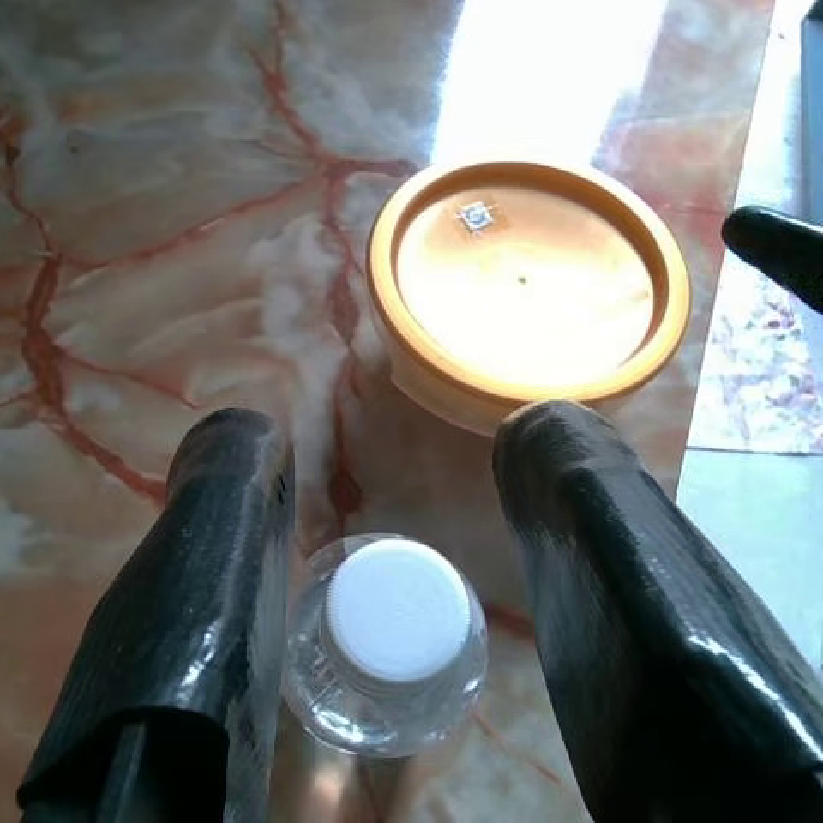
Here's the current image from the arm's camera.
Q1. Is the white cap's width bigger than 0.01 m? Format: JSON
A1. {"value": true}

